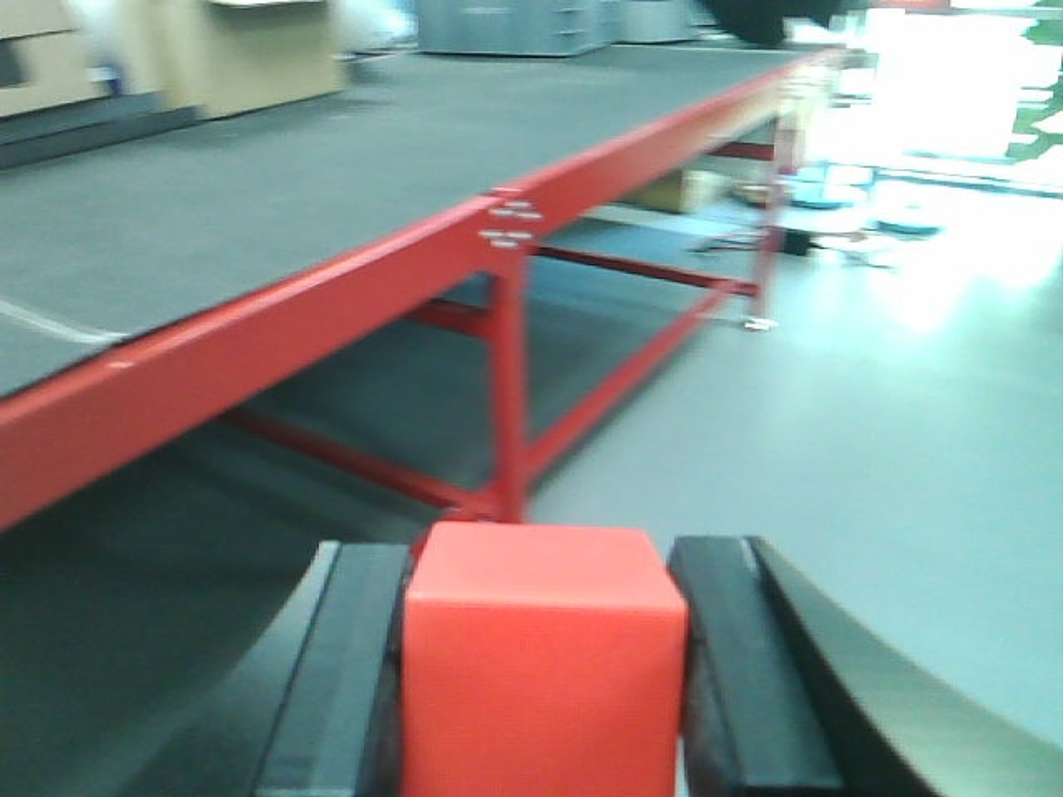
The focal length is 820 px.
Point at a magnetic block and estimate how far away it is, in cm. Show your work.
Pixel: (543, 666)
Edge pixels: (403, 658), (683, 665)
Apparent span = √((683 - 403)² + (665 - 658)²) = 280 px
True span ≈ 3.4 cm
Distance = focal length · true span / apparent span = 820 · 3.4 / 280 = 10.0 cm
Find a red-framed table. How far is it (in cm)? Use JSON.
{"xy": [251, 341], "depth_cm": 89.8}
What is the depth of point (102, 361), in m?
0.790
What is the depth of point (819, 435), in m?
2.013
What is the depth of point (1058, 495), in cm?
178.8
